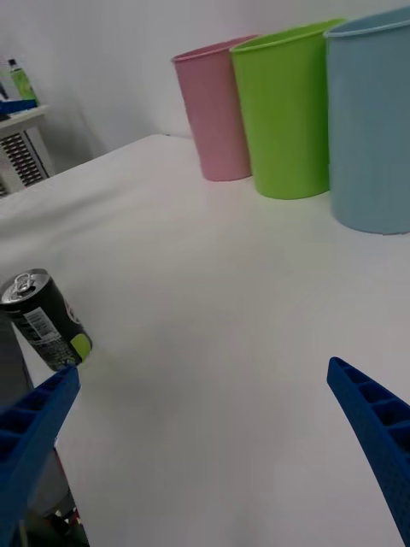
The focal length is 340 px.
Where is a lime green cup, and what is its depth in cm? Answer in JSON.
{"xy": [286, 109], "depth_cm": 46.7}
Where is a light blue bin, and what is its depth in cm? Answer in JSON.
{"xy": [372, 124], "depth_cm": 35.8}
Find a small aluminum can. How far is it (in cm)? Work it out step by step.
Pixel: (44, 320)
Endpoints: (23, 335), (68, 306)
Apparent span = sqrt((68 - 23)**2 + (335 - 306)**2) = 54 px
Actual span ~ 4.9 cm
Distance from the camera = focal length * actual span / apparent span = 340 * 4.9 / 54 = 30.9 cm
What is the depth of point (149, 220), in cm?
60.9
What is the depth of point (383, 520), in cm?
20.1
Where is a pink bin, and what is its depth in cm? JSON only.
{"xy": [219, 108], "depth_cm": 58.5}
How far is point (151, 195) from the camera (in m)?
0.702
